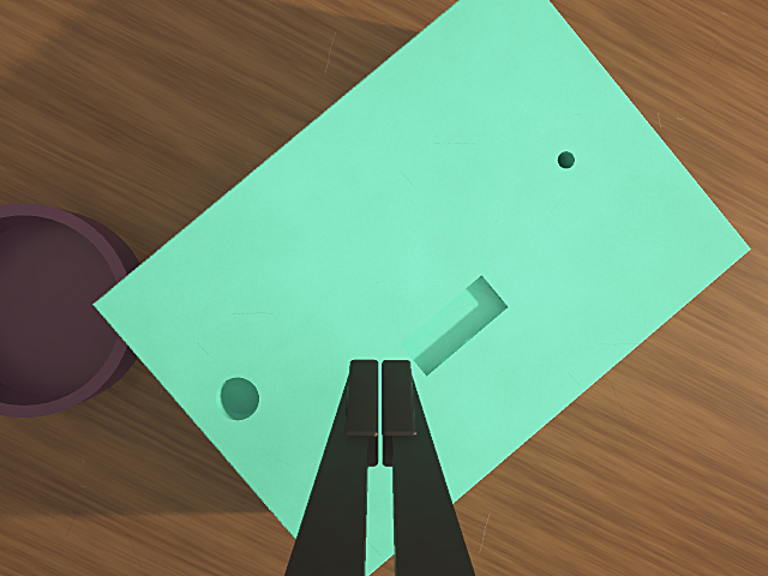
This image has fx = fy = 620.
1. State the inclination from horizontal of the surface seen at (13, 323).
0°.
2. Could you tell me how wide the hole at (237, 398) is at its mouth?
13 mm.
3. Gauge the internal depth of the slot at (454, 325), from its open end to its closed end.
4 mm.
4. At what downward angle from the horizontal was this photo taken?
88°.
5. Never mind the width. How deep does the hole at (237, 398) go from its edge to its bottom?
9 mm.
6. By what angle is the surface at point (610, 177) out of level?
0°.
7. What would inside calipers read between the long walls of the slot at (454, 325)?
13 mm.
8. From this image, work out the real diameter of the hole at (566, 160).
5 mm.
